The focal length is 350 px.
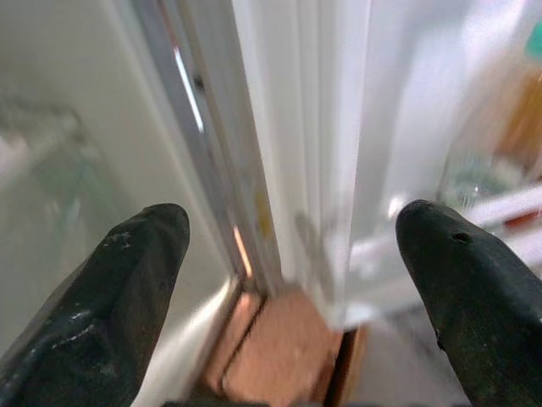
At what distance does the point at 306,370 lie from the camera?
0.387m

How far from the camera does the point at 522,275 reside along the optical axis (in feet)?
0.206

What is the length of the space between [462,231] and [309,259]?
0.199 meters

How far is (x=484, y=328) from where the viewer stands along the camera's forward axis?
0.214ft

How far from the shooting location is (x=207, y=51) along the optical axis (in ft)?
0.566

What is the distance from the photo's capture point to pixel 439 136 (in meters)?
0.274

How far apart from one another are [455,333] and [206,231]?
0.265 metres

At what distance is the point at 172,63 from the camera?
18.6cm

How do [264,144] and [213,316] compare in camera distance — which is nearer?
[264,144]

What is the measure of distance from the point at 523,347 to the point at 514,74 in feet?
0.842

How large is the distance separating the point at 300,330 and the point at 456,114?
0.283m

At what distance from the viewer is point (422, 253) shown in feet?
0.288

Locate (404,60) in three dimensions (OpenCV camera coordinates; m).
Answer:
(0.084, -0.091, 0.221)

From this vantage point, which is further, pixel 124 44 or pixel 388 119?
pixel 388 119

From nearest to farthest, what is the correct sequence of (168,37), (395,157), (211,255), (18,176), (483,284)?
(483,284)
(168,37)
(18,176)
(395,157)
(211,255)

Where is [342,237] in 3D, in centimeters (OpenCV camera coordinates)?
(3.9, 2.0, 19.8)

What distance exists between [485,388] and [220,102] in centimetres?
17.4

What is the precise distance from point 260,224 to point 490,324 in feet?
0.755

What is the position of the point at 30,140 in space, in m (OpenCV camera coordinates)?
(-0.162, -0.041, 0.229)

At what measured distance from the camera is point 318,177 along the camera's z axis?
18.2cm

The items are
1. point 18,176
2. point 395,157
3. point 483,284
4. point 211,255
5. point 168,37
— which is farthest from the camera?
point 211,255

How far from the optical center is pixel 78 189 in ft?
0.905

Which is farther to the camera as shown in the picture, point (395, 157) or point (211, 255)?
point (211, 255)
